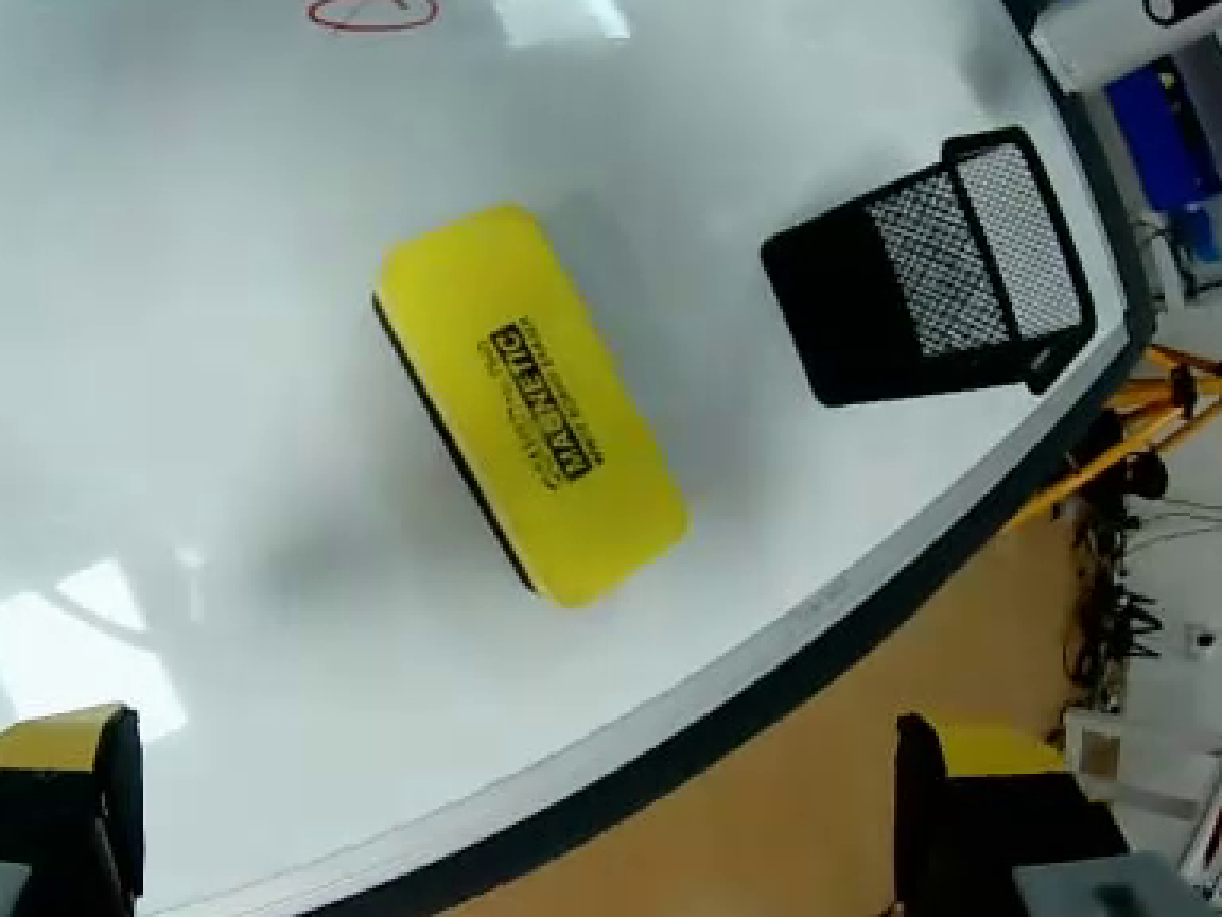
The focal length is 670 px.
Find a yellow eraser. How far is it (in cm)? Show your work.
Position in the image: (507, 355)
Edges: (439, 229), (623, 578)
Apparent span = √((623 - 439)² + (578 - 229)²) = 395 px
True span ≈ 10.9 cm
Depth = focal length × true span / apparent span = 670 × 10.9 / 395 = 18.5 cm
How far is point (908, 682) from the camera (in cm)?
128.1
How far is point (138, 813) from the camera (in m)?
0.076
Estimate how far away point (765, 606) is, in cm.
23.2
